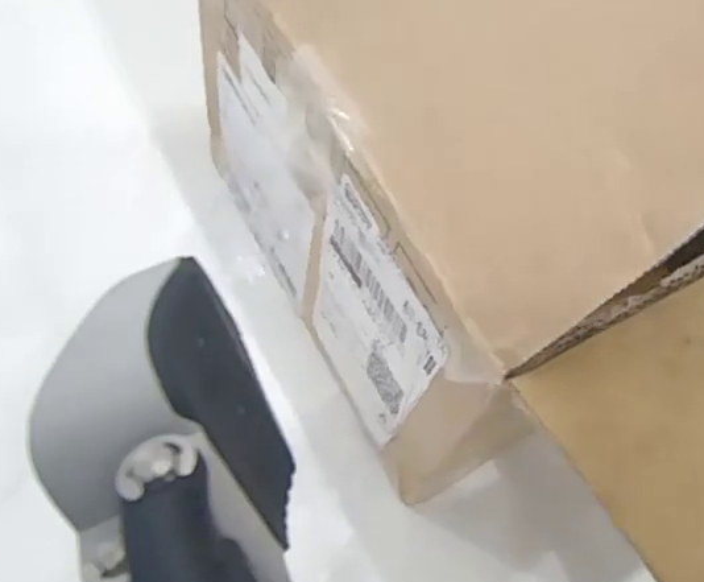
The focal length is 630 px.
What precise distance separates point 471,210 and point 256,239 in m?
0.203

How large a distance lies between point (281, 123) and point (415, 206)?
9.1 centimetres

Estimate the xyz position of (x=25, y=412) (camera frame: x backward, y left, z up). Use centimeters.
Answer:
(-32.2, 14.2, -5.4)

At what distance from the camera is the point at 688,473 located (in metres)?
0.159

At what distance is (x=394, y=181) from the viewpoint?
0.206 meters

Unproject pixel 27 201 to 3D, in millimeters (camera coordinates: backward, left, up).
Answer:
(-377, 167, 48)

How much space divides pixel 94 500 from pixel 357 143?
0.148 meters

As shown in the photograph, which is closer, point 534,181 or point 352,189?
point 534,181

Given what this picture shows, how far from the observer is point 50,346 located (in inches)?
13.35

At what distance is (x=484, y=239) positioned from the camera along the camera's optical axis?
0.618 feet

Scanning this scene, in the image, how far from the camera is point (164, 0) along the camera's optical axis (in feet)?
1.517

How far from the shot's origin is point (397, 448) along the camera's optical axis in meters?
0.286

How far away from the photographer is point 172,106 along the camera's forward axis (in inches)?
16.52

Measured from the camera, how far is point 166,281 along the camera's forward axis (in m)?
0.107

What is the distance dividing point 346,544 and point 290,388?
0.268 feet

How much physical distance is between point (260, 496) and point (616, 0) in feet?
0.560

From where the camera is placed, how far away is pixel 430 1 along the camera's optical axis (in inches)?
8.29

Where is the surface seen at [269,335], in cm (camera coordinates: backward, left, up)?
(-35.2, 4.2, -2.3)

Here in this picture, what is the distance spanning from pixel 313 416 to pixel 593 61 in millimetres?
222
